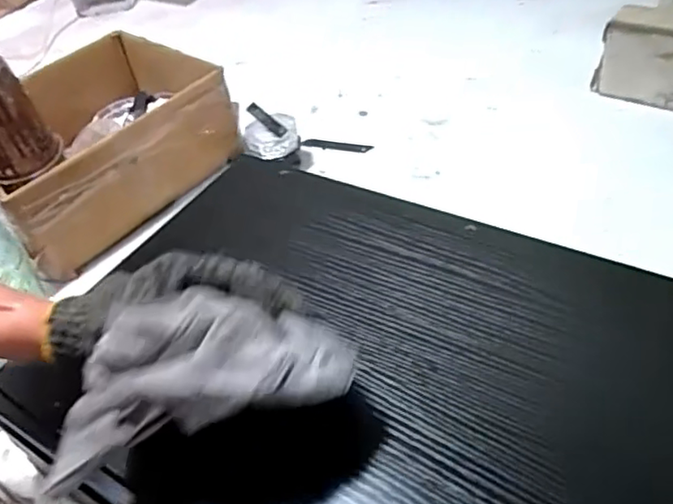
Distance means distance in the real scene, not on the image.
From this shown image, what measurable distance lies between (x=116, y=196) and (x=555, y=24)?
2.371 ft

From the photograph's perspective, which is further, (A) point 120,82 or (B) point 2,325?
(A) point 120,82

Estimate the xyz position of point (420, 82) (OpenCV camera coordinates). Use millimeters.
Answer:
(124, -253, 946)

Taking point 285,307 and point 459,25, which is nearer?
point 285,307

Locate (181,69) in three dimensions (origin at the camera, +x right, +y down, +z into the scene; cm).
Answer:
(-21.5, -25.3, 86.5)

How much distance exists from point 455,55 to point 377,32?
19.4 centimetres

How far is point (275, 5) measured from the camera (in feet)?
4.238

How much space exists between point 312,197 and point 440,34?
0.624m

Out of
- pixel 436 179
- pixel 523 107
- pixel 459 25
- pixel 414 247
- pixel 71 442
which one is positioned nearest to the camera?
pixel 71 442

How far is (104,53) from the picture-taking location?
2.981 feet

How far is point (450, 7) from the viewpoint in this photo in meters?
1.150

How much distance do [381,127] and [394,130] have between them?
22 millimetres

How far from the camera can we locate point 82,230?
717mm

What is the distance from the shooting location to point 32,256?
68.4 cm

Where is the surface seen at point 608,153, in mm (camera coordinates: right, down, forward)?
(337, -123, 804)

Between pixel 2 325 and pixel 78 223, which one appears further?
pixel 78 223

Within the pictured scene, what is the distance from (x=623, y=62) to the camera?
80.2 cm

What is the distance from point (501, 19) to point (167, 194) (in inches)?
25.54

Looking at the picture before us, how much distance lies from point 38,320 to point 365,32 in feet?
2.894

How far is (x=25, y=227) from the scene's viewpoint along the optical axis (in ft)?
2.195

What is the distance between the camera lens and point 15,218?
66.8 cm

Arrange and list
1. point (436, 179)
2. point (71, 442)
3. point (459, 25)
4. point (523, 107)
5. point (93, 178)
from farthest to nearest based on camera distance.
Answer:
point (459, 25)
point (523, 107)
point (436, 179)
point (93, 178)
point (71, 442)

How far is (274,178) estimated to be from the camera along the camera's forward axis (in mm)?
607
